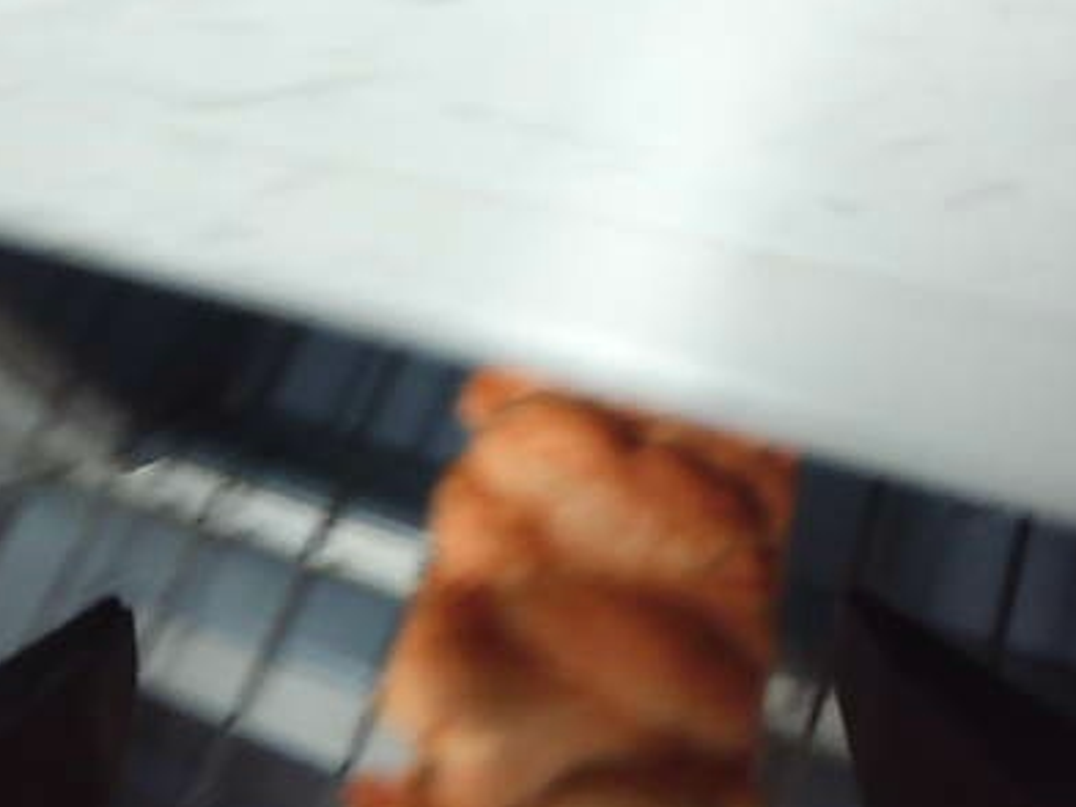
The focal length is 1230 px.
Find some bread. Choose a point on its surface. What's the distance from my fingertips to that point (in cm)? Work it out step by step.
Where the fingertips would meet: at (492, 636), depth ≈ 12.3 cm
Bread: at (583, 684), depth ≈ 16.3 cm
Ahead = object depth - fingertip depth = 16.3 - 12.3 = 4.0 cm
Right of the fingertips ≈ 1.2 cm
Down from the fingertips ≈ 1.6 cm
Distance = √(ahead² + right² + down²) = √(4.0² + 1.2² + 1.6²) = 4.5 cm
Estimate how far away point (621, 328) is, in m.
0.094
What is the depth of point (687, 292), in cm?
9.3
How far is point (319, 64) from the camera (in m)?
0.110
